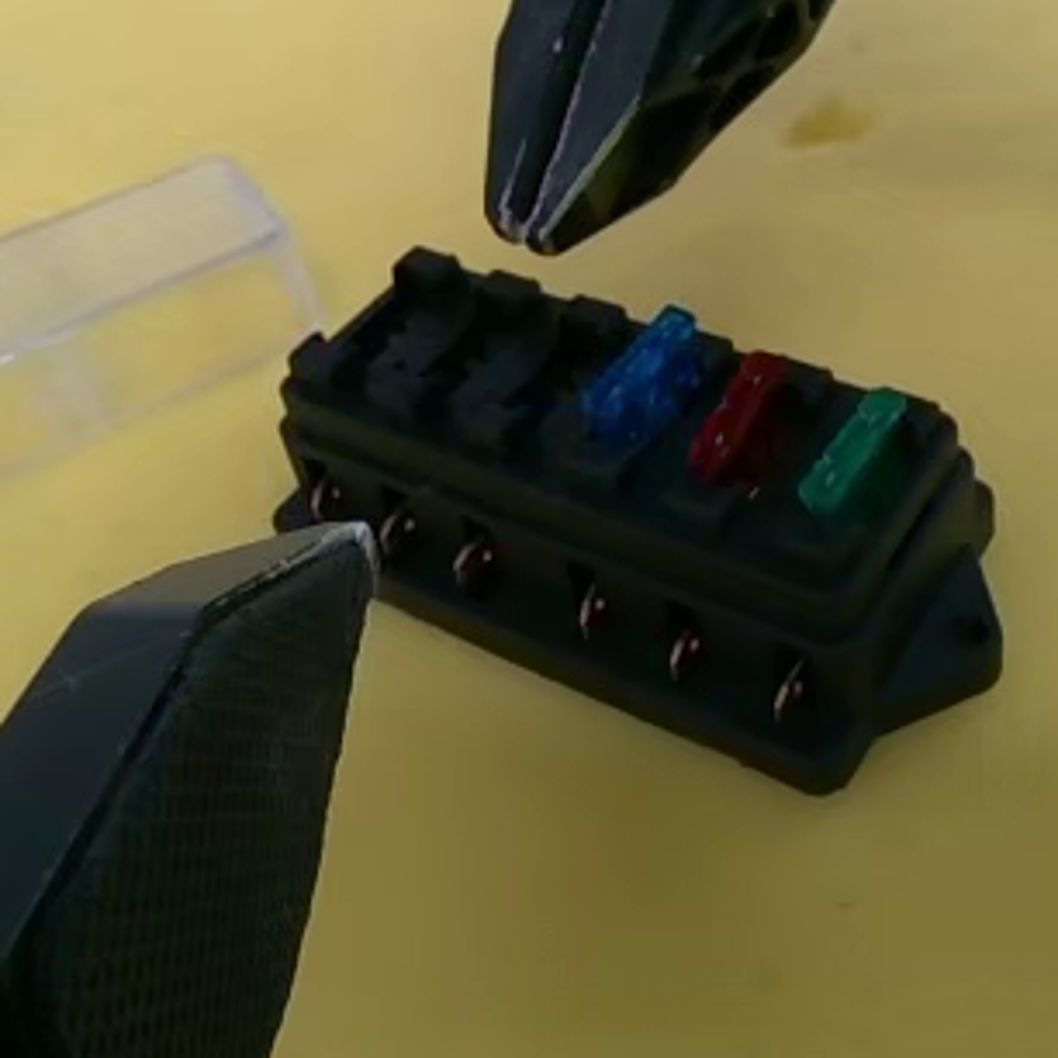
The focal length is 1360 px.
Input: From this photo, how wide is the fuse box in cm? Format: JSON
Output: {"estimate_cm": 4.8}
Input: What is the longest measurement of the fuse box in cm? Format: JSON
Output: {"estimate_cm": 10.0}
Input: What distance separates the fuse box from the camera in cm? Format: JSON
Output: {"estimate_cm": 15.6}
